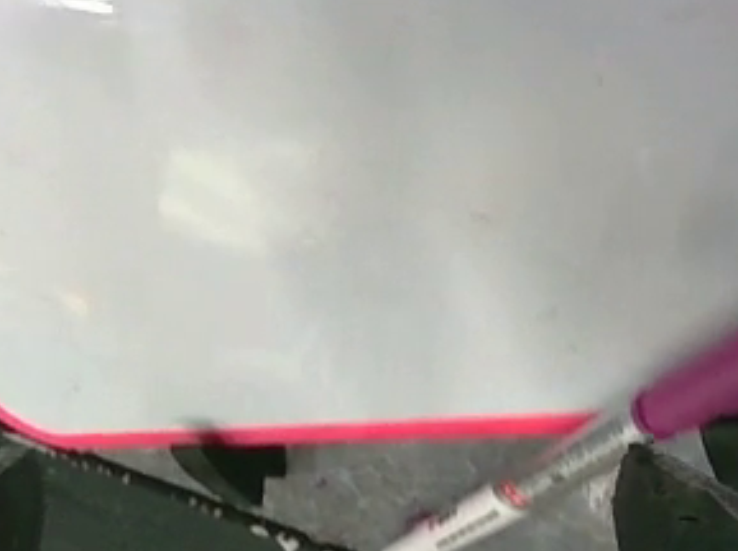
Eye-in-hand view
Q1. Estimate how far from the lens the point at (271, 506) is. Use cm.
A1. About 31.0 centimeters

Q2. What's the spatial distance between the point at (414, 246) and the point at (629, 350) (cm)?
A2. About 4.6 centimeters

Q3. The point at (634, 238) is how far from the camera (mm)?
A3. About 173 millimeters

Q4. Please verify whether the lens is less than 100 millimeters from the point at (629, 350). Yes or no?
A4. No

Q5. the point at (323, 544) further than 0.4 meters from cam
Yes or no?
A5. No

